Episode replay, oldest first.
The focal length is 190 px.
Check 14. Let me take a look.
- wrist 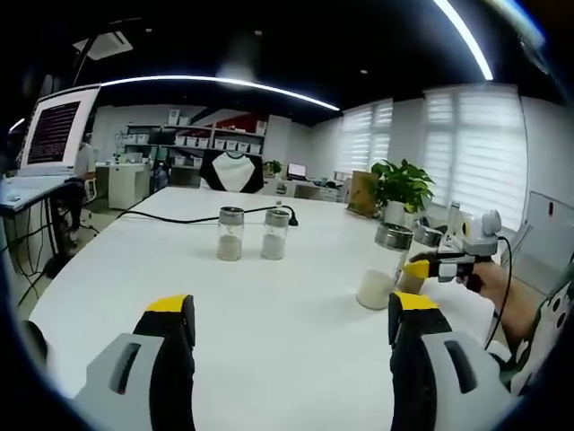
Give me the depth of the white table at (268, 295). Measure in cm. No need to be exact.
24 cm
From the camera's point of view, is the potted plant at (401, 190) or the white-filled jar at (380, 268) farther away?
the potted plant
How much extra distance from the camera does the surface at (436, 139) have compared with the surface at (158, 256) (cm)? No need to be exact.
164 cm
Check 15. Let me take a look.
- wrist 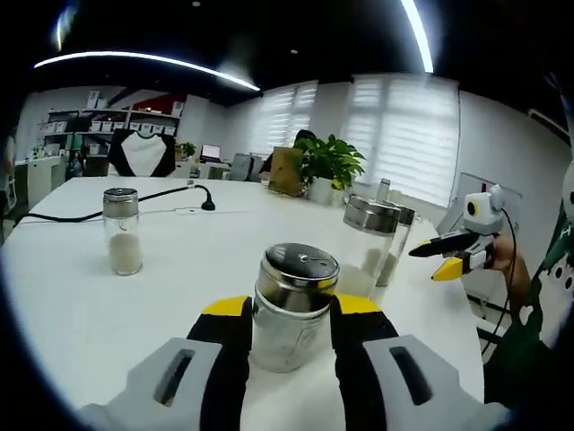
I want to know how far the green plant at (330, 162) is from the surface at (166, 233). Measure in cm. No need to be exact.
78 cm
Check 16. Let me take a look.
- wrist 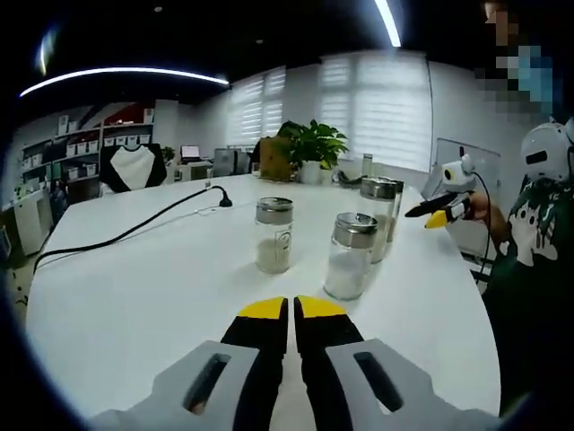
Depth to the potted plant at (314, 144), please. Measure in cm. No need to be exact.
95 cm
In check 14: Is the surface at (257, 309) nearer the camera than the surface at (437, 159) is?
yes
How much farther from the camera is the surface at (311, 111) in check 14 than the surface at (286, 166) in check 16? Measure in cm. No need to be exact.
369 cm
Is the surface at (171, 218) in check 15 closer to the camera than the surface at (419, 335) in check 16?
no
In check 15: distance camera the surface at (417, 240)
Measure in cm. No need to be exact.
59 cm
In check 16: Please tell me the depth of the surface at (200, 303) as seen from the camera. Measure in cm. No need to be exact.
16 cm
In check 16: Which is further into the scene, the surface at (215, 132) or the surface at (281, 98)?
the surface at (215, 132)
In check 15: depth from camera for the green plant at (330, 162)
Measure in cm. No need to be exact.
88 cm
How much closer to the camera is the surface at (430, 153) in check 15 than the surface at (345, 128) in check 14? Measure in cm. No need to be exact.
202 cm
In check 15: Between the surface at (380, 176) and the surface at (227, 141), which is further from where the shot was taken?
the surface at (227, 141)
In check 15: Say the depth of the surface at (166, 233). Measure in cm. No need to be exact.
26 cm
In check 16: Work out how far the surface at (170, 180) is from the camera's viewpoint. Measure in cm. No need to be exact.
225 cm
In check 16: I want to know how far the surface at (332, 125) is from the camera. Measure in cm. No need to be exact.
248 cm
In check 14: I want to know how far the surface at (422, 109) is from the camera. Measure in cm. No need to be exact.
200 cm
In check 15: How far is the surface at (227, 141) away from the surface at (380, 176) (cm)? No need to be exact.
399 cm
